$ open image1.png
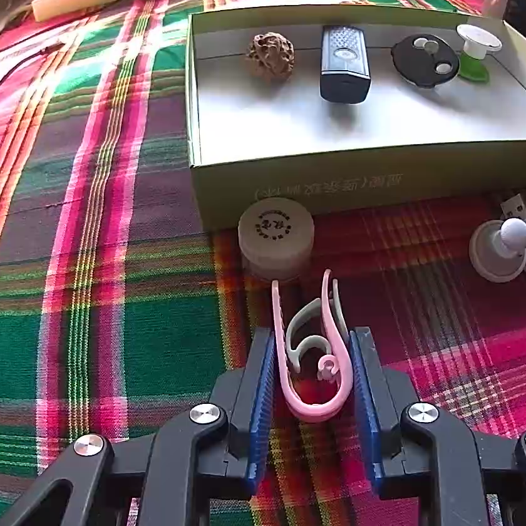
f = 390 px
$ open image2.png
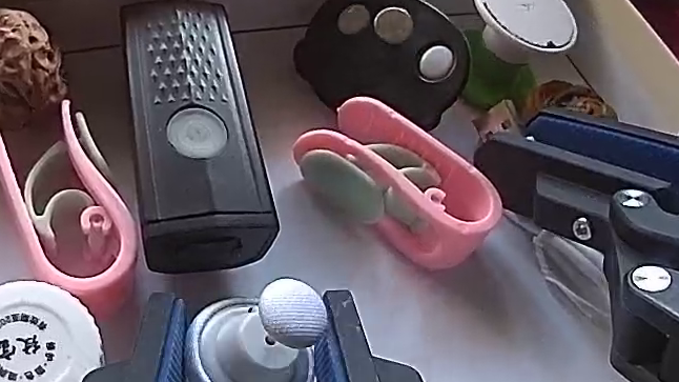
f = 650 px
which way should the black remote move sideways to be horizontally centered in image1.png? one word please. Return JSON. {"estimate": "left"}
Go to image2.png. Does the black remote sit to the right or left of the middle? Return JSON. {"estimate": "left"}
